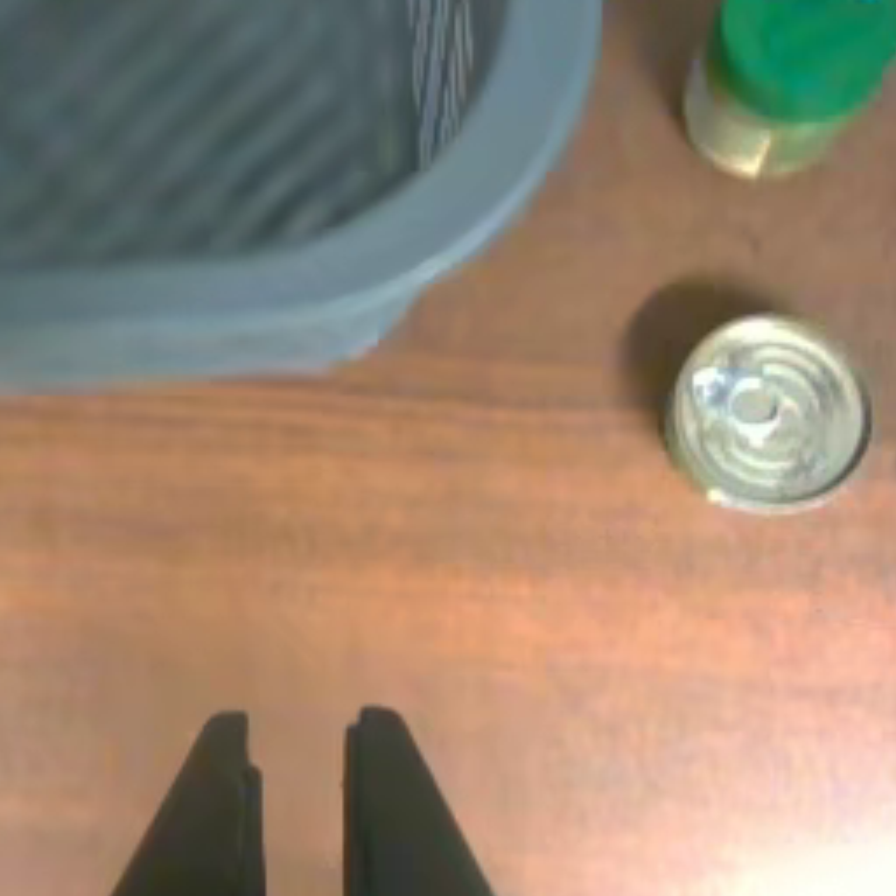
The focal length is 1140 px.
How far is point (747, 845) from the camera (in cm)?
44.3
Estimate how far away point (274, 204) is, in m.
0.494
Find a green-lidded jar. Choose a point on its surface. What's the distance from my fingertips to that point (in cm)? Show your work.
Where the fingertips would meet: at (309, 767), depth ≈ 9.5 cm
Green-lidded jar: at (806, 36), depth ≈ 41.7 cm
Ahead = object depth - fingertip depth = 41.7 - 9.5 = 32.2 cm
Right of the fingertips ≈ 18.3 cm
Down from the fingertips ≈ -15.0 cm
Distance = sqrt(ahead^2 + right^2 + down^2) = sqrt(32.2^2 + 18.3^2 + (-15.0)^2) = 40.0 cm
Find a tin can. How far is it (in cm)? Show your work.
Location: (768, 425)
Opposite edges: (699, 347), (837, 485)
Apparent span = sqrt((837 - 699)^2 + (485 - 347)^2) = 195 px
Actual span ≈ 7.4 cm
Depth = focal length * actual span / apparent span = 1140 * 7.4 / 195 = 43.3 cm
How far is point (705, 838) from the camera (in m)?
0.446
